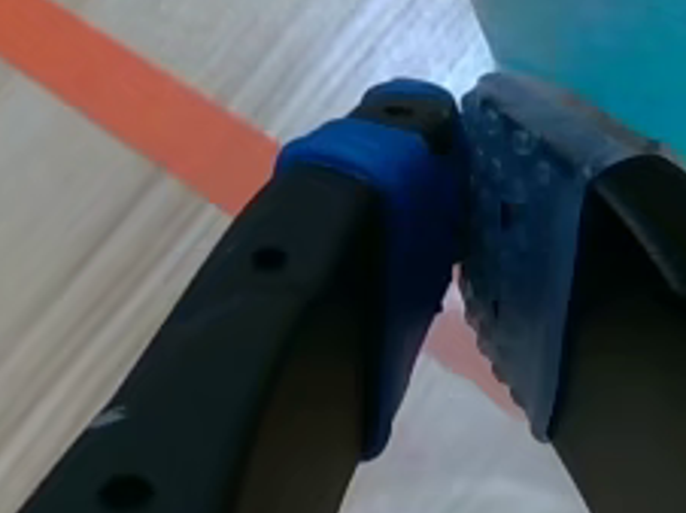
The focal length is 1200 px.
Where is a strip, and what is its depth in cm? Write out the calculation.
Location: (83, 65)
Edge pixels: (35, 80), (78, 15)
Apparent size = sqrt((78 - 35)^2 + (80 - 15)^2) = 78 px
Physical size ≈ 2.0 cm
Distance = focal length * physical size / apparent size = 1200 * 2.0 / 78 = 30.8 cm
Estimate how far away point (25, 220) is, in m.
0.277
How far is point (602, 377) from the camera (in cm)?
9.8
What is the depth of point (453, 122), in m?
0.119
